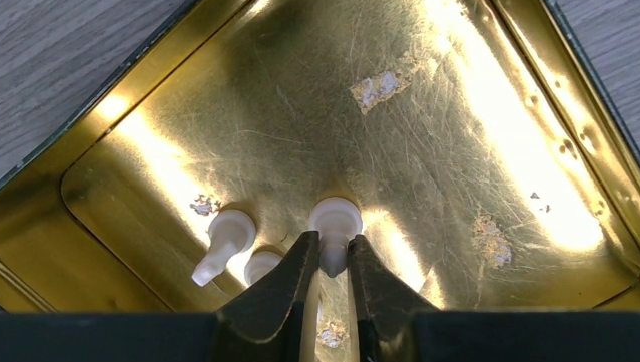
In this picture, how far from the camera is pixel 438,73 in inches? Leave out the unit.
5.6

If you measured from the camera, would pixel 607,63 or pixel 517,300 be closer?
pixel 607,63

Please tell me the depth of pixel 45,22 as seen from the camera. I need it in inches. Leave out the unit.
6.1

